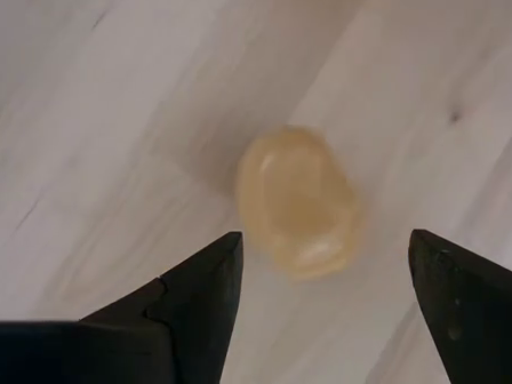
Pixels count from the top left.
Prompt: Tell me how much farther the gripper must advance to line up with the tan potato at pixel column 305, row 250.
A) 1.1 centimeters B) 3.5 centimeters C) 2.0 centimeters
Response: B) 3.5 centimeters

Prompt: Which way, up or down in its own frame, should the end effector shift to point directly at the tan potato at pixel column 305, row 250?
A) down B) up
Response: A) down

